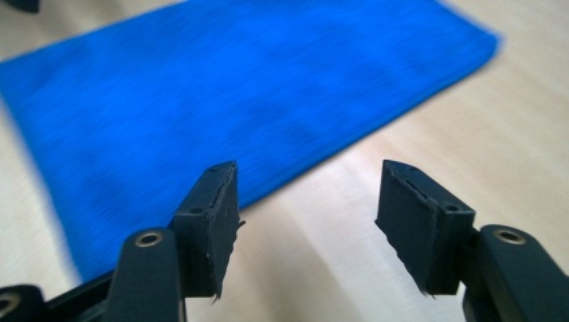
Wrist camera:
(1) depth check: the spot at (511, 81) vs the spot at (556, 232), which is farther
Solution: spot at (511, 81)
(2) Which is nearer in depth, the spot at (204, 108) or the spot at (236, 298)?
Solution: spot at (236, 298)
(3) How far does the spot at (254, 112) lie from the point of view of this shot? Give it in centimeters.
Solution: 17.0
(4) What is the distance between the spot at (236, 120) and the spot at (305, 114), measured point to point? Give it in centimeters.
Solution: 4.0
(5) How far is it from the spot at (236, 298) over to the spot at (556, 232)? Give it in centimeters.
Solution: 16.3
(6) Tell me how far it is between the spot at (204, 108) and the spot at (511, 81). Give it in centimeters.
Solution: 21.2
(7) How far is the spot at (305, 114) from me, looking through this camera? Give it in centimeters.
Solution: 17.1
